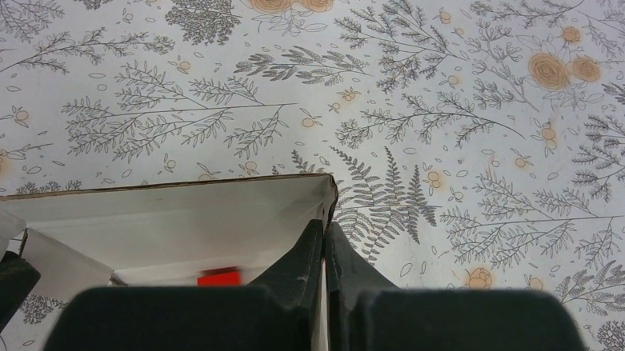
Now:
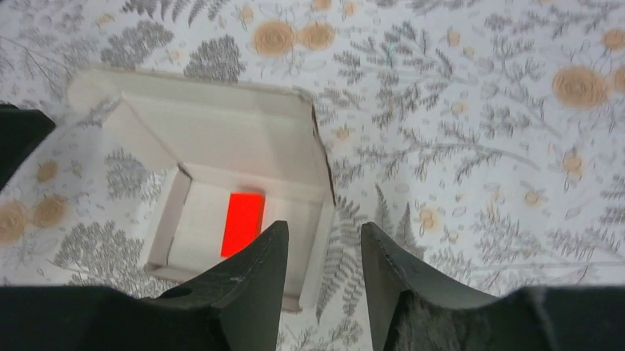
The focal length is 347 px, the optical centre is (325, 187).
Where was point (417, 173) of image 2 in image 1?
[422, 135]
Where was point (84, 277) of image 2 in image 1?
hidden
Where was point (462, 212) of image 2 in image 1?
[464, 174]
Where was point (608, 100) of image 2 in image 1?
[570, 83]
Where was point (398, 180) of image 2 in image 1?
[405, 142]
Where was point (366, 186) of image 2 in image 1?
[375, 147]
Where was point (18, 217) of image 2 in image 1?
out of view
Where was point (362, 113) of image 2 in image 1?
[367, 78]
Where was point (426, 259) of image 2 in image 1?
[436, 217]
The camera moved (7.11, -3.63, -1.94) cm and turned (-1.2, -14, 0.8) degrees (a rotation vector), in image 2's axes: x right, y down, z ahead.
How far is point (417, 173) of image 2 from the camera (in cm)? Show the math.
Same point in image 1: (422, 135)
Lens distortion: small
Corrected for the turn = (422, 135) rotated by (1.2, 14, -0.8) degrees = (522, 119)
Shift in x = 522 − 417 = 105 px
Pixels from centre = 522 − 325 = 197 px
Depth = (focal length × move right − pixels from centre × move ahead) / shift = (347 × 7.11 − 197 × (-1.94)) / 105 = (2467.17 − (-382.18)) / 105 = 2849.35 / 105 = 27.1 cm
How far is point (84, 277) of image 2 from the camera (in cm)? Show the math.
Same point in image 1: hidden, so can't triangulate
Estimated depth ≈ 27.9 cm
